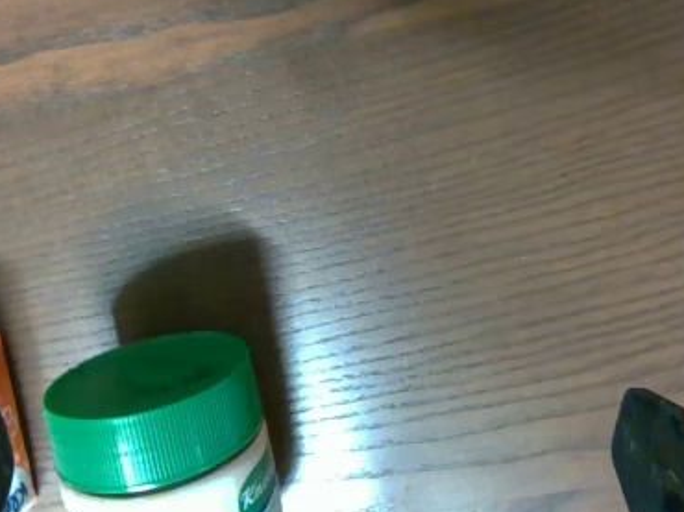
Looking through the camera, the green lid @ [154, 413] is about 6.4 in away.
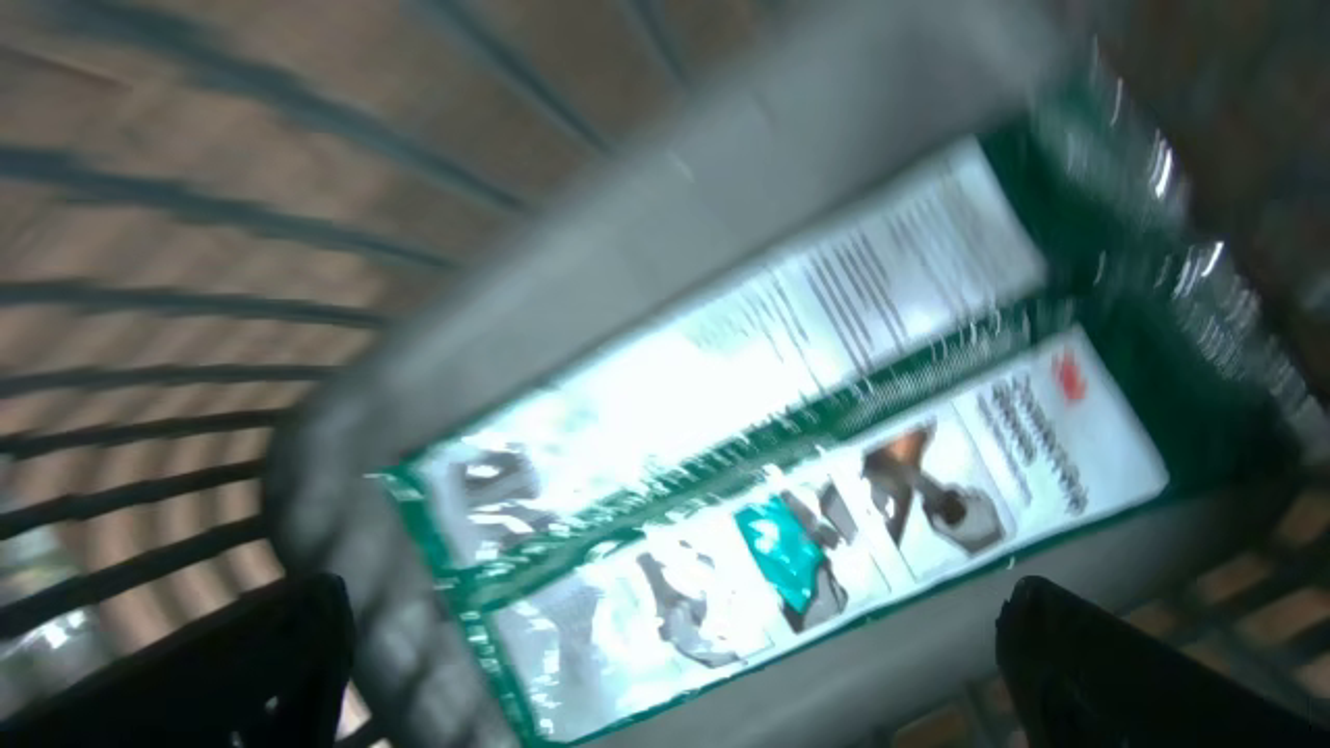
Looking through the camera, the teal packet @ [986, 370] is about 9.2 in away.
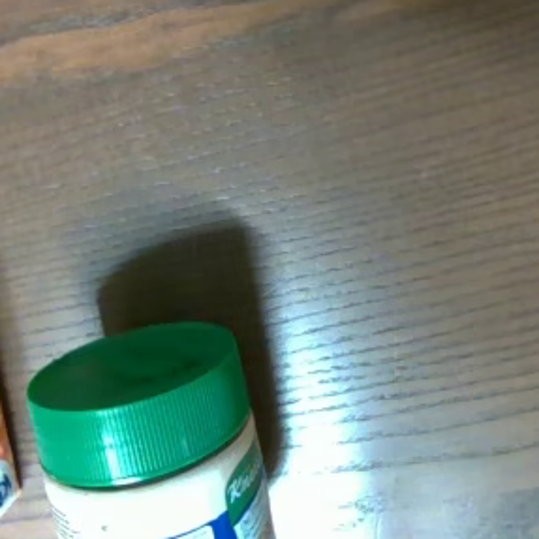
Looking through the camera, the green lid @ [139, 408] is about 6.4 in away.
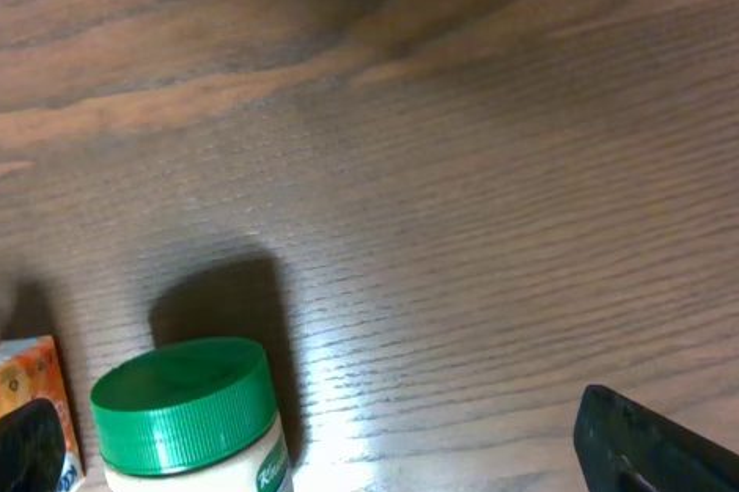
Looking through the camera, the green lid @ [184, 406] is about 6.4 in away.
